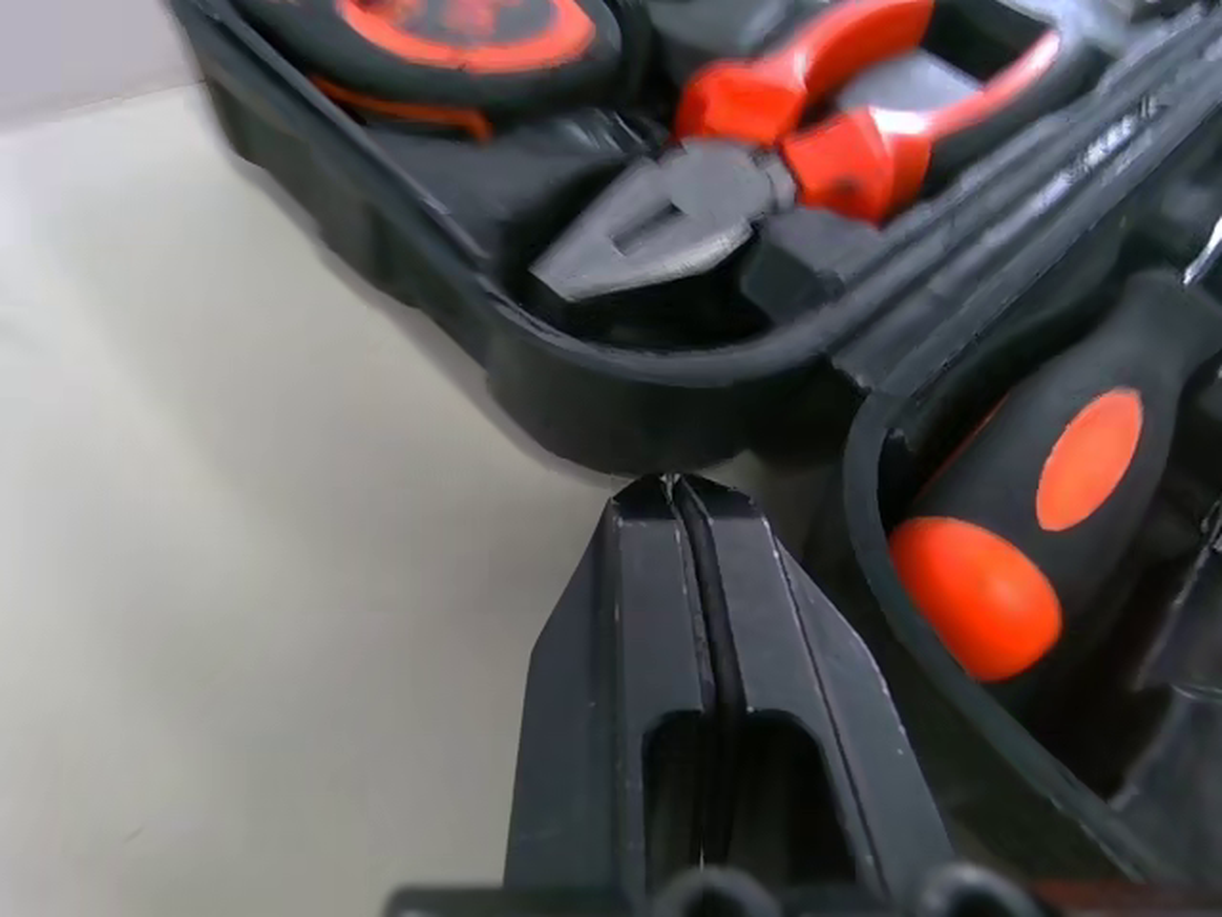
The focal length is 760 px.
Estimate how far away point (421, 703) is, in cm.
9.7
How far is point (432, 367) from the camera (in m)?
0.131
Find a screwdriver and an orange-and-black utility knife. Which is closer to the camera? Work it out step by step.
Screwdriver: at (1016, 533), depth ~ 8.8 cm
Orange-and-black utility knife: at (468, 65), depth ~ 12.5 cm
Depths: 8.8 < 12.5
Closer: screwdriver
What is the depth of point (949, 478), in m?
0.096
